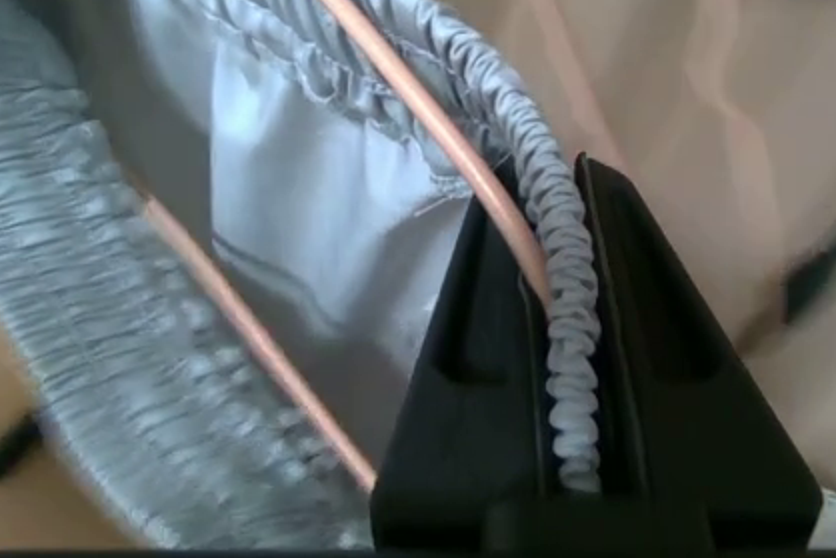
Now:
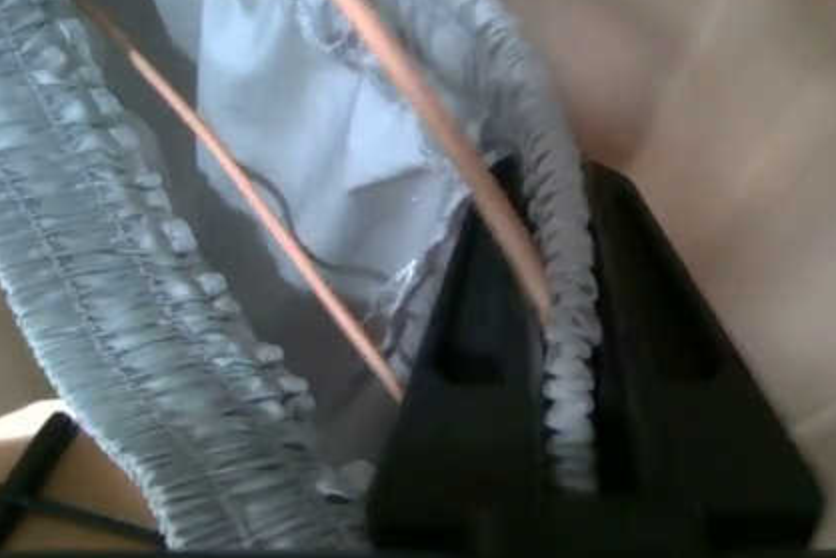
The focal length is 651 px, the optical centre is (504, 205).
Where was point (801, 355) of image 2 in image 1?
[752, 222]
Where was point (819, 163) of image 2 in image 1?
[754, 33]
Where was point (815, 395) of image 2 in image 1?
[766, 268]
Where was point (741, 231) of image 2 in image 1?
[703, 94]
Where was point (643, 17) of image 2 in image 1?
out of view
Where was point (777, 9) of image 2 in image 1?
out of view
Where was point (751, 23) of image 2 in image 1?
out of view
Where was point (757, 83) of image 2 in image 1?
out of view
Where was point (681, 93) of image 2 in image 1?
out of view
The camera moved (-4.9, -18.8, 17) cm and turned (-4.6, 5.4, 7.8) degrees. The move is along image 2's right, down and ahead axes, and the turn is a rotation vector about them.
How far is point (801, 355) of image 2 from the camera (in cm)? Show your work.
Match in image 1: (752, 222)
Lens distortion: small
With the camera's turn undone = (752, 222) rotated by (4.6, -5.4, -7.8) degrees = (681, 141)
Parallax in y = 141 - 355 = -214 px
Pixels from centre = 141 - 205 = -64 px
Depth = (focal length · move down - pixels from centre · move ahead) / parallax = (651 · (-18.8) - (-64) · 17) / (-214) = (-12238.8 - (-1088)) / (-214) = -11150.8 / (-214) = 52.1 cm
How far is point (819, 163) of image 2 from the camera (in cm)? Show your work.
Match in image 1: (754, 33)
Lens distortion: small
With the camera's turn undone = (754, 33) rotated by (4.6, -5.4, -7.8) degrees = (663, -47)
Parallax in y = -47 - 163 = -210 px
Pixels from centre = -47 - 205 = -252 px
Depth = (focal length · move down - pixels from centre · move ahead) / parallax = (651 · (-18.8) - (-252) · 17) / (-210) = (-12238.8 - (-4284)) / (-210) = -7954.8 / (-210) = 37.9 cm
